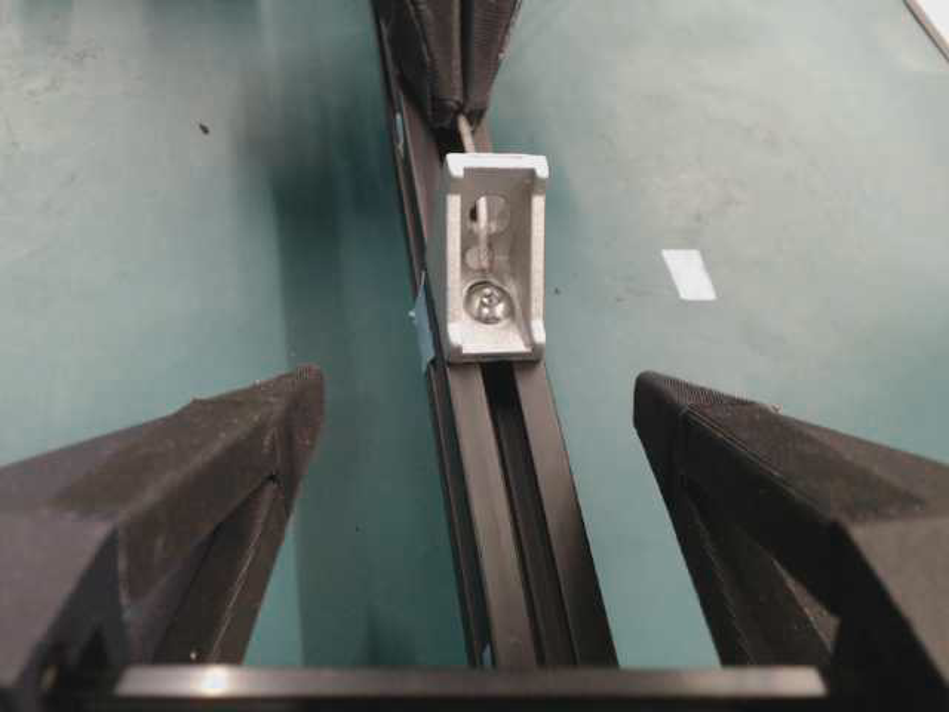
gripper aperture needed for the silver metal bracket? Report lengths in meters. 0.023 metres
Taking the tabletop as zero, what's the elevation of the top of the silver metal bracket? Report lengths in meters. 0.063 metres
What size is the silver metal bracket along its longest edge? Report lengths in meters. 0.037 metres
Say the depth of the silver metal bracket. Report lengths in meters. 0.184 metres
